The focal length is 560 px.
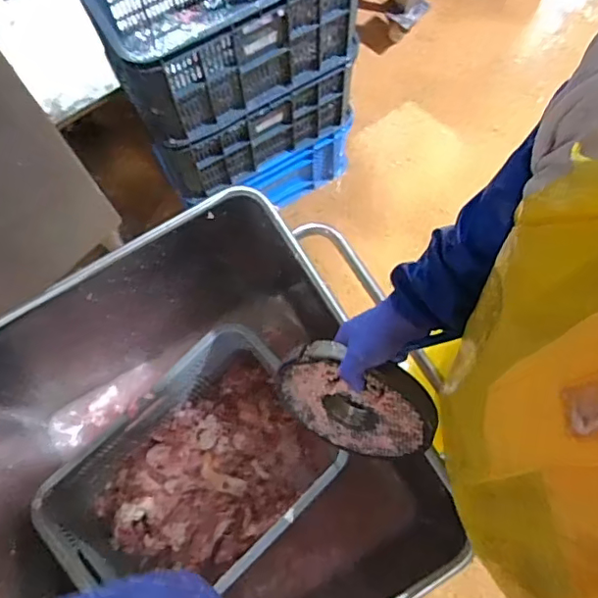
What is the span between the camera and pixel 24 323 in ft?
2.991

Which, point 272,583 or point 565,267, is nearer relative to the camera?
point 565,267

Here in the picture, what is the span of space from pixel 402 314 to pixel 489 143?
1.365 metres

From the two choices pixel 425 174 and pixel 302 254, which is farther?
pixel 425 174

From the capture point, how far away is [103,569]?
1.017 m

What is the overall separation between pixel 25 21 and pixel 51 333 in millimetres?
1025

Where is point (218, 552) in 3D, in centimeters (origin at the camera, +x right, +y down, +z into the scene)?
(-16.5, 51.8, 113.8)

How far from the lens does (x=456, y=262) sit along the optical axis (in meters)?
0.540

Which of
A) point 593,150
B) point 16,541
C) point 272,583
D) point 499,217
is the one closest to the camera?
point 593,150

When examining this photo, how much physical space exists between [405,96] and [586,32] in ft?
2.184

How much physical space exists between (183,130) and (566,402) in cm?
108.8

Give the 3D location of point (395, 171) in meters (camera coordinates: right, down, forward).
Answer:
(0.299, -0.396, 1.724)

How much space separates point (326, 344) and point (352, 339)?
50 millimetres

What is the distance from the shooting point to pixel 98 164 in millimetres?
1721

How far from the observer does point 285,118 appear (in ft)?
4.398

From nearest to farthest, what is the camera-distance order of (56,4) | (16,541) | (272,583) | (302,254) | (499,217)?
(499,217) < (302,254) < (16,541) < (272,583) < (56,4)

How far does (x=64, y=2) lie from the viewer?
153.7 centimetres

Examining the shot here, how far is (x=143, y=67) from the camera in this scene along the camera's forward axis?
0.979 meters

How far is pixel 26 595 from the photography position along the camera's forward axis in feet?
3.001

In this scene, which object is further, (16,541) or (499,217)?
(16,541)

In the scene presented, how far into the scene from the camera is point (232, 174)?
1408mm

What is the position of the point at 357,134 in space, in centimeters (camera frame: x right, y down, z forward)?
(18.3, -51.5, 174.6)

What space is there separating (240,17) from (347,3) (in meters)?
0.259
